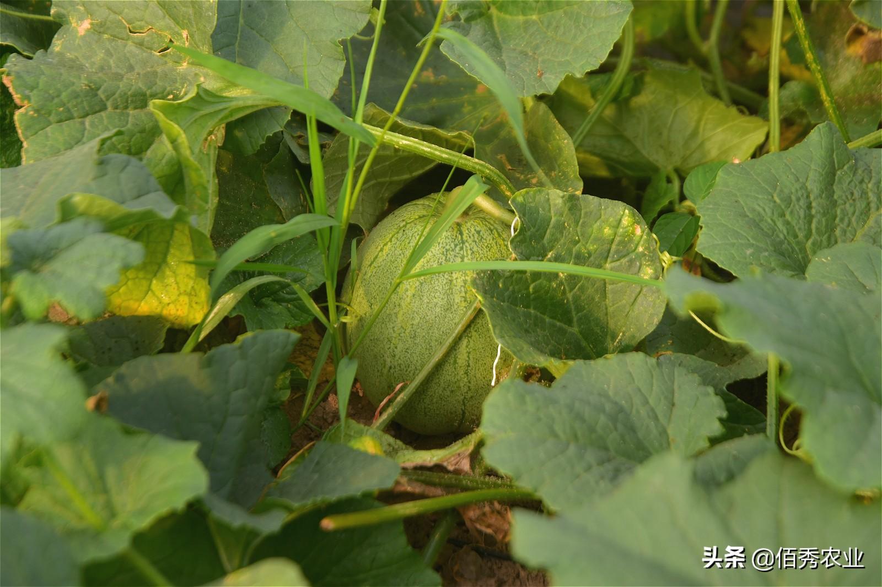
What does the grass blade near (281, 92) measure across? [cm]
1.1 cm
Looking at the hairy stem near (421, 507), how wide is it? [cm]
0.7 cm
From where the camera stands, is the green melon or the grass blade near (281, 92) closer?
the grass blade
